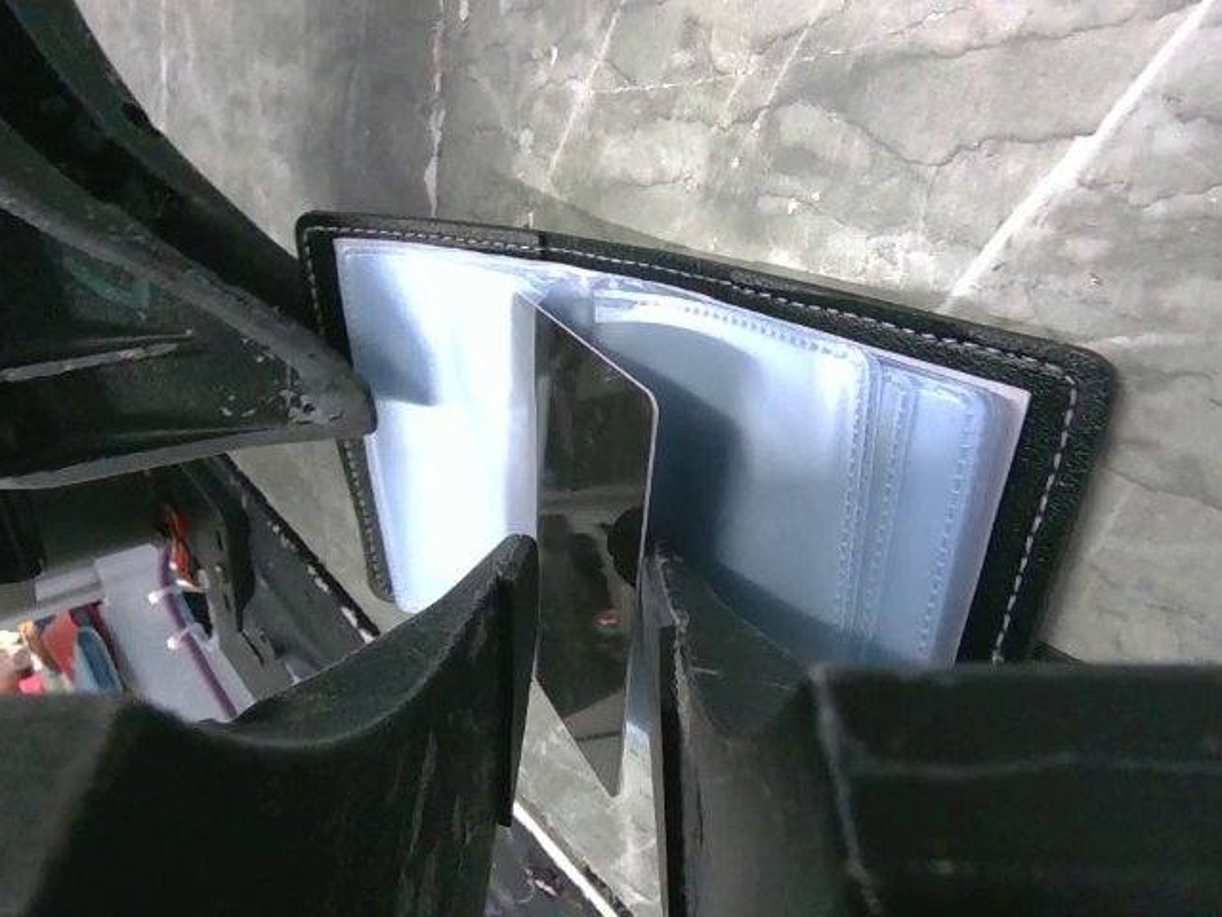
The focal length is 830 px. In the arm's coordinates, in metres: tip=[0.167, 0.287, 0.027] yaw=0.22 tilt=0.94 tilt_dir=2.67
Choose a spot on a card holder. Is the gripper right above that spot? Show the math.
Card holder: at (948, 421)
Where the gripper would land: (612, 549)
Gap right in the image ~ 0.055 m
Gap up in the image ~ 0.035 m
Image right, in the arm's axes = (cos(yaw), sin(yaw)) = (cos(0.22), sin(0.22)) = (0.976, 0.218)
Image up, in the arm's axes = (-sin(yaw), cos(yaw)) = (-0.218, 0.976)
Move = gap right * image right + gap up * image up = 0.055 * (0.976, 0.218) + 0.035 * (-0.218, 0.976) = (0.046, 0.046) m
Goal = tip + move = (0.167, 0.287) + (0.046, 0.046) = (0.213, 0.333) m
Distance to move = sqrt(0.046**2 + 0.046**2) = 0.065 m
Lined up (within 0.02 m)? 0.065 >= 0.02, so no
